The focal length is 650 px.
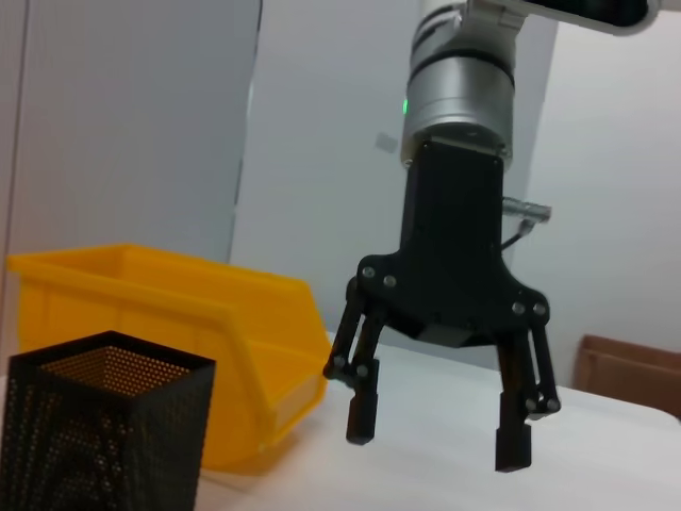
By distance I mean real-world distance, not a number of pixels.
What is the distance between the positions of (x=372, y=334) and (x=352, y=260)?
0.652 m

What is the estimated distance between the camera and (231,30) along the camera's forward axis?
84.1 centimetres

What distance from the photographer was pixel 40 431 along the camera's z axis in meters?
0.301

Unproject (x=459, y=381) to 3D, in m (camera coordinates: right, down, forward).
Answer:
(0.145, 0.142, 0.750)

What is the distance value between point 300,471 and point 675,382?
237.8cm

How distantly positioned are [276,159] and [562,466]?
567 millimetres

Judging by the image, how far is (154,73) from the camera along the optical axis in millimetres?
700

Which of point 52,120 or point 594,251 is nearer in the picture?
point 52,120

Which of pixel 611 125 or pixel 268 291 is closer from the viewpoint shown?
pixel 268 291

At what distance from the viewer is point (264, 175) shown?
941mm

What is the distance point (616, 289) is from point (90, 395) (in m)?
2.693

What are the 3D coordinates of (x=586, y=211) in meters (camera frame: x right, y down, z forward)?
(1.018, -0.190, 2.626)

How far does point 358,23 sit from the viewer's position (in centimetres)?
89.8

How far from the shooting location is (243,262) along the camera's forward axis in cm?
96.3

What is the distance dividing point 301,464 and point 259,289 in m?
0.151

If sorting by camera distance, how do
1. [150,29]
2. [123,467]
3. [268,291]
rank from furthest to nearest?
1. [150,29]
2. [268,291]
3. [123,467]

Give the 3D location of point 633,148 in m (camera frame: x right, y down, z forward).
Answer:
(1.173, -0.430, 2.560)

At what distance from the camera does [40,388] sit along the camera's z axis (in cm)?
29.8

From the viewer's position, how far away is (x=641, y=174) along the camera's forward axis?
2573mm

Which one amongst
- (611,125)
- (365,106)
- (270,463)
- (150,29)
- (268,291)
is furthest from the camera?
(611,125)

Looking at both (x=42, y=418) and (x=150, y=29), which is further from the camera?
(x=150, y=29)

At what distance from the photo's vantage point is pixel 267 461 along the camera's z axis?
0.489 meters

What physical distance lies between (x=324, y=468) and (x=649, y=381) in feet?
7.635
